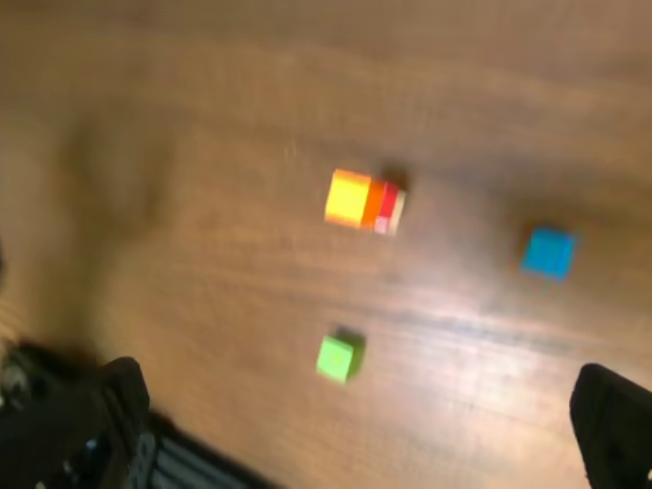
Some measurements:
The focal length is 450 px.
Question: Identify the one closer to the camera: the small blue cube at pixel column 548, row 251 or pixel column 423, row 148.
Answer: small blue cube at pixel column 548, row 251

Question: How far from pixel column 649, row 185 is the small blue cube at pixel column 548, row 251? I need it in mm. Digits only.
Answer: 79

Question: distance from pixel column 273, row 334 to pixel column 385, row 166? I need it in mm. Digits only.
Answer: 171

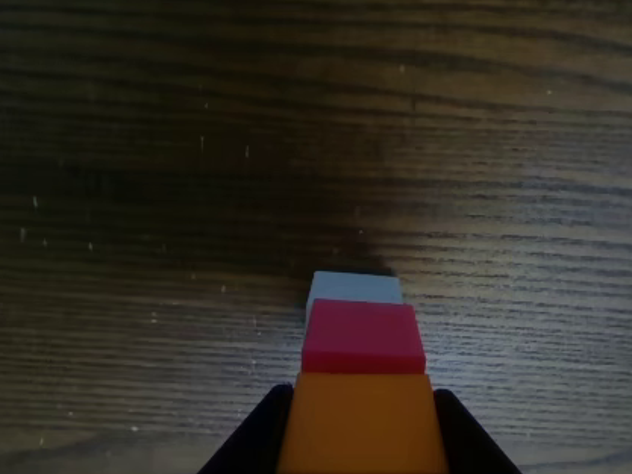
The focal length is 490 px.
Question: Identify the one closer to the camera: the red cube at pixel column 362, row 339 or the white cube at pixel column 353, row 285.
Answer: red cube

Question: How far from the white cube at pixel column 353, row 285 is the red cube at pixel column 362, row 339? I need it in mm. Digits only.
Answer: 39

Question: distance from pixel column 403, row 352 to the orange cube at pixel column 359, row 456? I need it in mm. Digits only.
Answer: 27

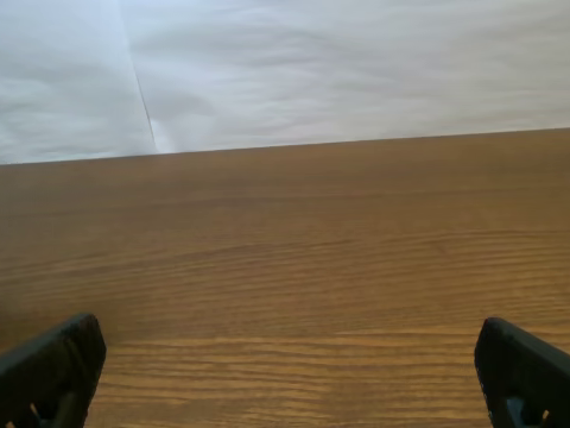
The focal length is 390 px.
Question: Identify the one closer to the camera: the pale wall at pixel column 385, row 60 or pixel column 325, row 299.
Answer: pixel column 325, row 299

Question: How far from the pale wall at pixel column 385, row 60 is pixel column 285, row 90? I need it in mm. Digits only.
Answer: 152

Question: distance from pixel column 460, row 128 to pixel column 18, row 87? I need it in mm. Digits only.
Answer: 691

